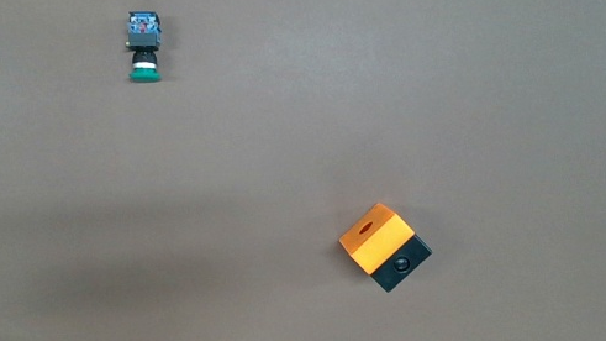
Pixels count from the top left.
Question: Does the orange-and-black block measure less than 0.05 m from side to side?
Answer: no

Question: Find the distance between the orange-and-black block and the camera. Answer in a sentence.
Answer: It's about 0.550 m away.

